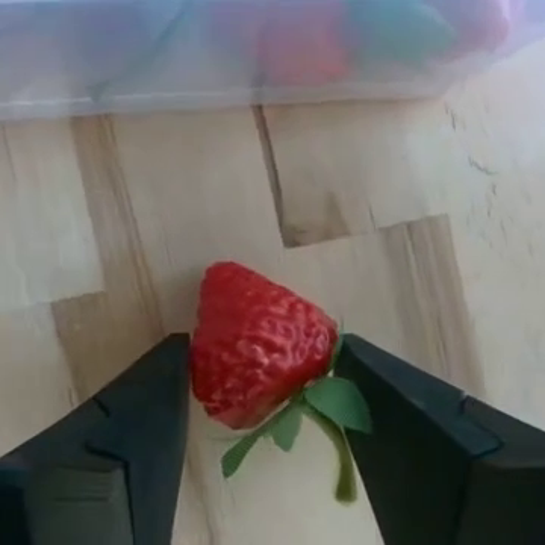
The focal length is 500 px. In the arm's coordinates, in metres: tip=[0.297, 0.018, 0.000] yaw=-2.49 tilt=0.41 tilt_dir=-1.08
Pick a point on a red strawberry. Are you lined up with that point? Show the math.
Red strawberry: pixel (261, 359)
Spot straight below the gripper: (276, 355)
Offset right in the image ≈ -0.005 m
Offset up in the image ≈ 0.000 m
Image right, in the arm's axes = (cos(yaw), sin(yaw)) = (cos(-2.49), sin(-2.49)) = (-0.795, -0.606)
Image up, in the arm's axes = (-sin(yaw), cos(yaw)) = (0.606, -0.795)
Move = offset right · image right + offset up · image up = -0.005 · (-0.795, -0.606) + 0.000 · (0.606, -0.795) = (0.004, 0.003) m
Goal = tip + move = (0.297, 0.018) + (0.004, 0.003) = (0.301, 0.021) m
Length of the move = √(0.004² + 0.003²) = 0.005 m
Lined up (within 0.02 m)? 0.005 < 0.02, so yes
